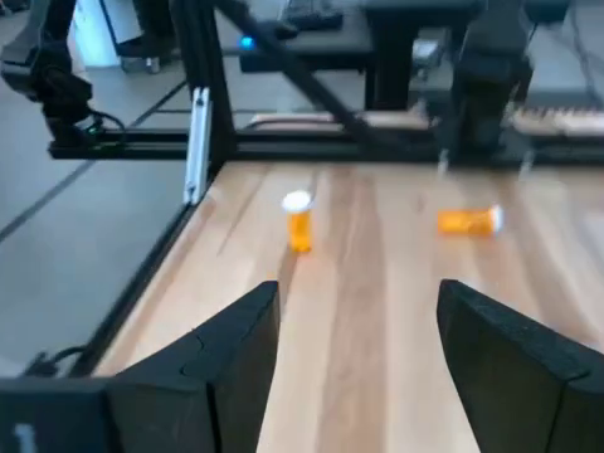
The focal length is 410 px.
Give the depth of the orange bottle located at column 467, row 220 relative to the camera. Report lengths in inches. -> Around 16.9 inches.
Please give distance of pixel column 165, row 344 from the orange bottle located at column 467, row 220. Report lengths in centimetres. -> They're about 32.2 centimetres apart.
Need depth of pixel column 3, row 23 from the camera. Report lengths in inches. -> The depth is 201.3 inches.
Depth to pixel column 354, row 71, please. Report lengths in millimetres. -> Pixel column 354, row 71 sits about 877 millimetres away.
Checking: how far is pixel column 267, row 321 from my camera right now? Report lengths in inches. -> Roughly 3.5 inches from the viewpoint.
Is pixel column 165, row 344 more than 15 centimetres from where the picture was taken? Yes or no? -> Yes.
